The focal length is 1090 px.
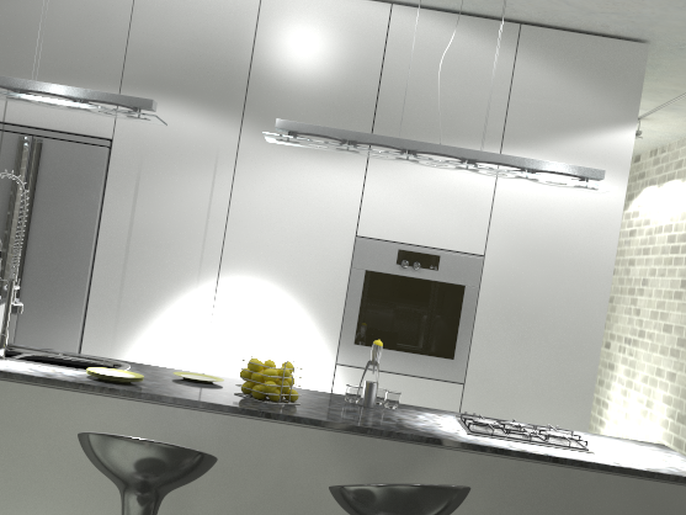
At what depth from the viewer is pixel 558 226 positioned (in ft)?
19.3

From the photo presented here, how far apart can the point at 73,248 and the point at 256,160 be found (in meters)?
1.09

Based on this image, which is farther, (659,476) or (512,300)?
(512,300)

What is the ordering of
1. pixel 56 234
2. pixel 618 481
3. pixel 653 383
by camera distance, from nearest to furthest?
pixel 618 481
pixel 56 234
pixel 653 383

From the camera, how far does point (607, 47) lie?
590 cm

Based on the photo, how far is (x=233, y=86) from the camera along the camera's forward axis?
232 inches

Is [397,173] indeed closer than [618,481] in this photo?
No

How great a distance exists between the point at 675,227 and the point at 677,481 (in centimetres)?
497

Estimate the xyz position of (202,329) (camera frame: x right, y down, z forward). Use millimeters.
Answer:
(-757, 389, 5880)

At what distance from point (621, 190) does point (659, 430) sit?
9.77 ft

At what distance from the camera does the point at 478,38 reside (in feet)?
19.3

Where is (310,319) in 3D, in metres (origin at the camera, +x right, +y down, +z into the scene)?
(-0.17, 0.34, 5.88)

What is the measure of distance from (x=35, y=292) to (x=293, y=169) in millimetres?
1533

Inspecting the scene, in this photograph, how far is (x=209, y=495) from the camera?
3.97 m

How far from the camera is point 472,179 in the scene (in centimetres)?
589

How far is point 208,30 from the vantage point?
5895 millimetres

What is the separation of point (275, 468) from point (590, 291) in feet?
8.35

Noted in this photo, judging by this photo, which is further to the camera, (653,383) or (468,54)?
(653,383)

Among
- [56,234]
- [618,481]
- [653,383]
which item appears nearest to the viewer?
[618,481]

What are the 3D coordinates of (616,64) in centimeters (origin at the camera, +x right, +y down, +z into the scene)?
(147, -103, 589)

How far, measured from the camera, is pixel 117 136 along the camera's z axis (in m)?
5.89

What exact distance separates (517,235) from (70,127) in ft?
8.11

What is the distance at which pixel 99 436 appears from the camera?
132 inches
